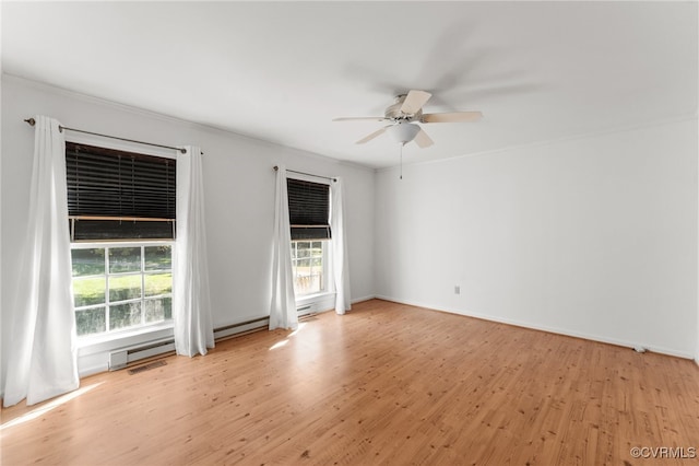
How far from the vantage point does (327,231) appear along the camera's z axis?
5031mm

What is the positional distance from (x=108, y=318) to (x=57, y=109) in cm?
197

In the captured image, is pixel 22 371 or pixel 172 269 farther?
pixel 172 269

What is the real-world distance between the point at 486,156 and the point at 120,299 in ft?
16.5

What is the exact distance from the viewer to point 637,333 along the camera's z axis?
3.45m

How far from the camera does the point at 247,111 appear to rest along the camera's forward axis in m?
3.06

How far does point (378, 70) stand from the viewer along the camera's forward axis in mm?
2258

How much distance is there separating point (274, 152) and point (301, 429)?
340 centimetres

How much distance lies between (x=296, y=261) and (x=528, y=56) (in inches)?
148

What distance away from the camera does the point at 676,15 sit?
1.66m

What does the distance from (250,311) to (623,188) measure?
484 centimetres

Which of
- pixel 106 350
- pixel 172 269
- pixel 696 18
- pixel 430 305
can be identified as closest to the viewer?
pixel 696 18

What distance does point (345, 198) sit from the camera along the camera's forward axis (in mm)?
5254

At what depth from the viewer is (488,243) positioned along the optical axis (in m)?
4.55

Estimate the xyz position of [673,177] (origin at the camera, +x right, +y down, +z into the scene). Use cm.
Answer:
(355, -61, 326)

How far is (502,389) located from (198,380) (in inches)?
107

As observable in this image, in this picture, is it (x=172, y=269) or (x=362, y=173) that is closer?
(x=172, y=269)

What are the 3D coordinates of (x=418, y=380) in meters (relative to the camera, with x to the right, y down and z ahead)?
(0.64, 1.36, 2.74)

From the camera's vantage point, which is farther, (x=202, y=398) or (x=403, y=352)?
(x=403, y=352)

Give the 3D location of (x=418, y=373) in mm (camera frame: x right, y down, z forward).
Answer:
(669, 1354, 2867)

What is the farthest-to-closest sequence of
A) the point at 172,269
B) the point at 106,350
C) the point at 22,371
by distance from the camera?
the point at 172,269 → the point at 106,350 → the point at 22,371

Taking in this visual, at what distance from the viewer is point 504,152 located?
438 cm

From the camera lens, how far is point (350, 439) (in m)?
1.96
